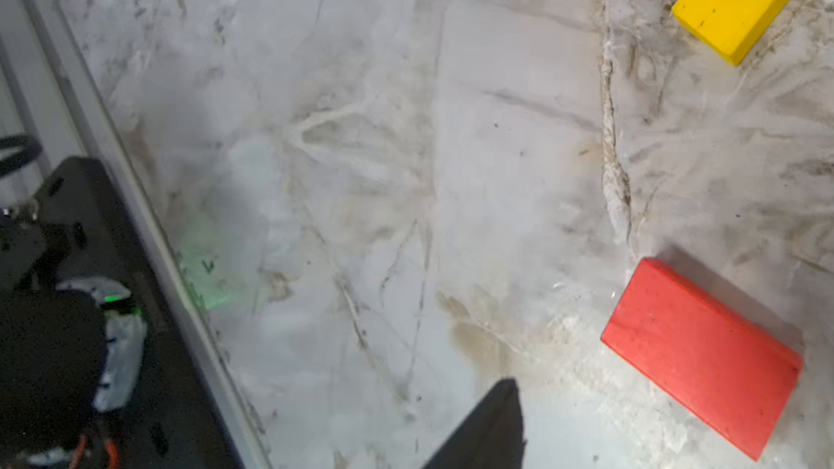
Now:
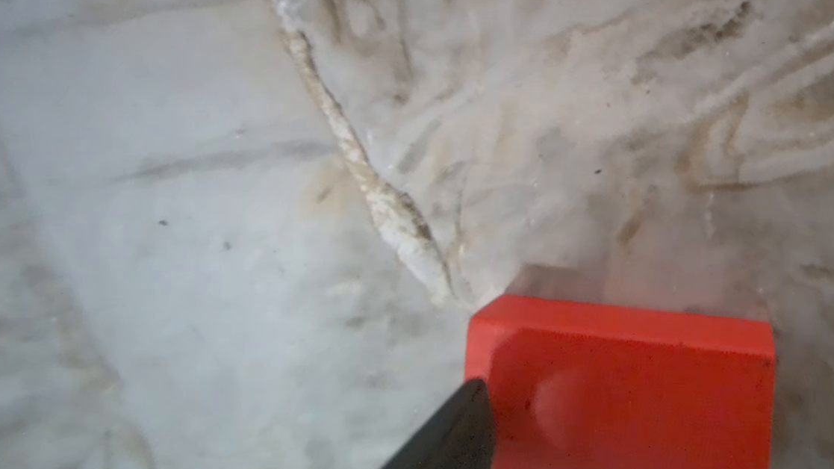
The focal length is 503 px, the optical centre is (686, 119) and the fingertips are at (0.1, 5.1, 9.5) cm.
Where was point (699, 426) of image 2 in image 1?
[742, 385]
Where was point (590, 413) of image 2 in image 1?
[679, 346]
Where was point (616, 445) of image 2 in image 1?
[687, 371]
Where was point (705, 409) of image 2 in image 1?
[749, 377]
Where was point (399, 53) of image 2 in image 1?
[656, 97]
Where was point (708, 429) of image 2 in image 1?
[746, 389]
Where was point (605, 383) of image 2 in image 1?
[694, 335]
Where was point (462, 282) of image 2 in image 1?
[635, 238]
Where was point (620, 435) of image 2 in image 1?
[691, 368]
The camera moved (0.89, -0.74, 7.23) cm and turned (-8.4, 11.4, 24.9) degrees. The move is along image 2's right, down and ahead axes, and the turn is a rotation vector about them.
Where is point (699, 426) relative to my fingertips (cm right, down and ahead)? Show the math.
In image 1: (742, 385)
Lens distortion: small
Without the rotation = (742, 385) rotated by (8.4, -11.4, -24.9) degrees = (728, 271)
Disparity in y = 271 - 426 = -155 px
Pixels from centre = 271 - 119 = 152 px
Depth = (focal length * move down - pixels from centre * move ahead) / disparity = (503 * (-0.74) - 152 * 7.23) / (-155) = (-372.22 - 1098.96) / (-155) = -1471.18 / (-155) = 9.5 cm
Right of the camera ~ 0.3 cm
Down from the camera ~ 5.4 cm
From the fingertips = (right, down, depth) - fingertips = (0.3, 5.4, 9.5) - (0.1, 5.1, 9.5) = (0.2, 0.3, 0.0) cm
Between the fingers? yes
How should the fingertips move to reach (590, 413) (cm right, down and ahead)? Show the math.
In image 1: (679, 346)
Lens distortion: small
Without the rotation = (679, 346) rotated by (8.4, -11.4, -24.9) degrees = (661, 269)
Disparity in y = 269 - 413 = -144 px
Pixels from centre = 269 - 119 = 150 px
Depth = (focal length * move down - pixels from centre * move ahead) / disparity = (503 * (-0.74) - 150 * 7.23) / (-144) = (-372.22 - 1084.5) / (-144) = -1456.72 / (-144) = 10.1 cm
Right of the camera ~ -1.9 cm
Down from the camera ~ 5.5 cm
From the fingertips = (right, down, depth) - fingertips = (-1.9, 5.5, 10.1) - (0.1, 5.1, 9.5) = (-2.0, 0.4, 0.6) cm
Between the fingers? yes
